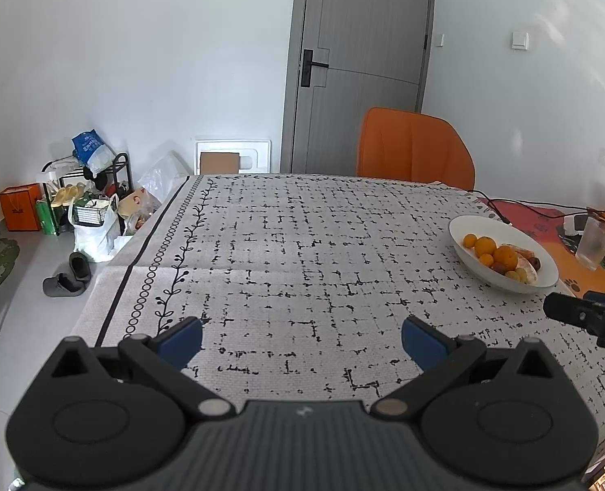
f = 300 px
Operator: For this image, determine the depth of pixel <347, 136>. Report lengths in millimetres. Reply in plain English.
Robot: Along the camera's viewing axis, pixel <347, 136> is 1798 millimetres out.
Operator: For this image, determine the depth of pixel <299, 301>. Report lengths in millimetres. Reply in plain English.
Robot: Along the camera's viewing axis, pixel <299, 301> is 323 millimetres out.
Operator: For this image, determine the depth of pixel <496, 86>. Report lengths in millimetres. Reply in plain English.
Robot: Along the camera's viewing axis, pixel <496, 86> is 1030 millimetres out.
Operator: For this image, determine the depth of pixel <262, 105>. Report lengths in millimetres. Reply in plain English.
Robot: Along the camera's viewing axis, pixel <262, 105> is 1651 millimetres out.
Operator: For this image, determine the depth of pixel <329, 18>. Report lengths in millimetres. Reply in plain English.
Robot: Along the camera's viewing axis, pixel <329, 18> is 1392 millimetres out.
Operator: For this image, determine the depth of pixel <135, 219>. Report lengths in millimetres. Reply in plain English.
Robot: Along the camera's viewing axis, pixel <135, 219> is 1584 millimetres out.
